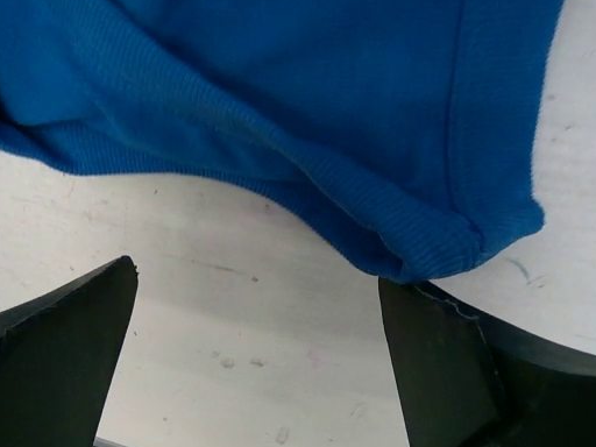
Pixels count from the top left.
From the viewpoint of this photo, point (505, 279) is 161 mm away.
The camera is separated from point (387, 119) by 141 mm.
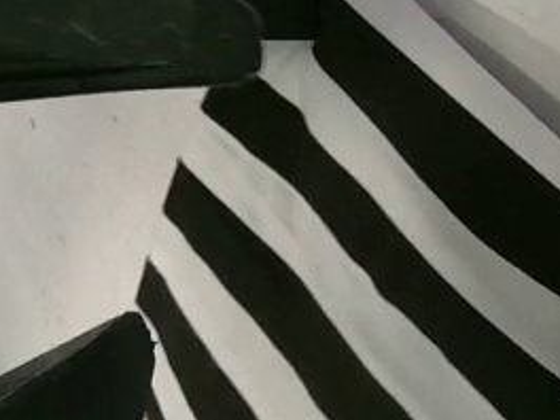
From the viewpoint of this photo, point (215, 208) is 282 mm away.
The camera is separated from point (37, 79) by 157 mm.
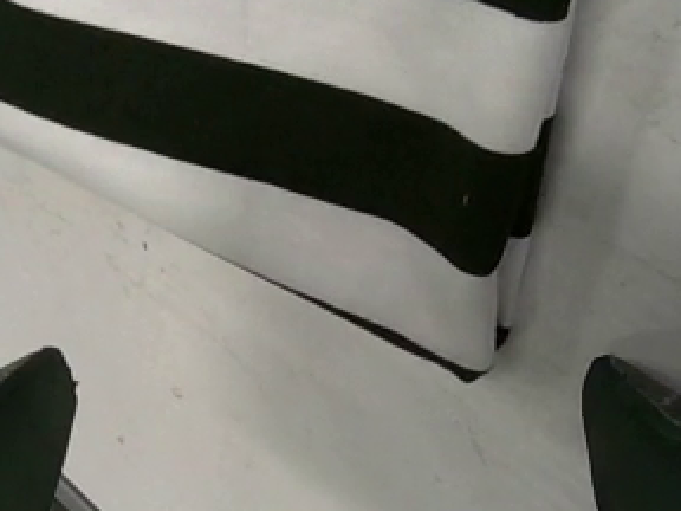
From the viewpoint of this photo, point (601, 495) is 140 mm away.
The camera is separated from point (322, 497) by 206 mm.
